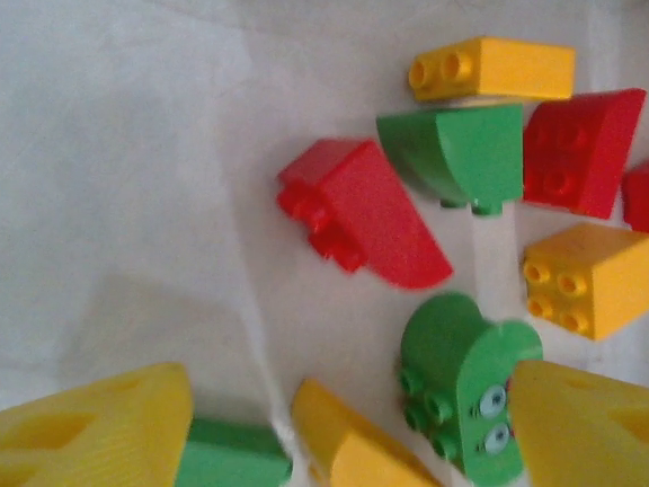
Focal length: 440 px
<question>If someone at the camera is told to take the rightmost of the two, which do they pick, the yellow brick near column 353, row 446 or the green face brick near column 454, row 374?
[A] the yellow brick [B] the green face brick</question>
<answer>[B] the green face brick</answer>
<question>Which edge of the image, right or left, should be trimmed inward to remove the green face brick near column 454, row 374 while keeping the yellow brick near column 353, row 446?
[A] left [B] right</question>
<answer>[B] right</answer>
